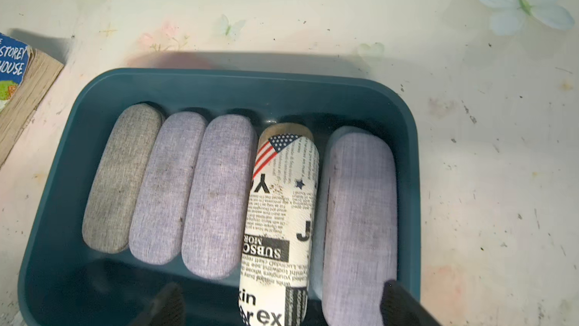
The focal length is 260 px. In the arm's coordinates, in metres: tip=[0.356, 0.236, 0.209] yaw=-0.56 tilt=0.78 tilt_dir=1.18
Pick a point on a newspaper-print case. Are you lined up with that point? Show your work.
Newspaper-print case: at (279, 225)
Going straight down, the gripper lands at: (298, 258)
Gap right in the picture ≈ -0.015 m
Gap up in the picture ≈ 0.024 m
Picture right, in the arm's axes = (cos(yaw), sin(yaw)) = (cos(-0.56), sin(-0.56)) = (0.847, -0.531)
Picture up, in the arm's axes = (-sin(yaw), cos(yaw)) = (0.531, 0.847)
Move = gap right · picture right + gap up · picture up = -0.015 · (0.847, -0.531) + 0.024 · (0.531, 0.847) = (0.000, 0.028) m
Target = tip + move = (0.356, 0.236) + (0.000, 0.028) = (0.356, 0.264) m
Distance to move = √(0.000² + 0.028²) = 0.028 m
Lined up (within 0.02 m)? 0.028 ≥ 0.02, so no
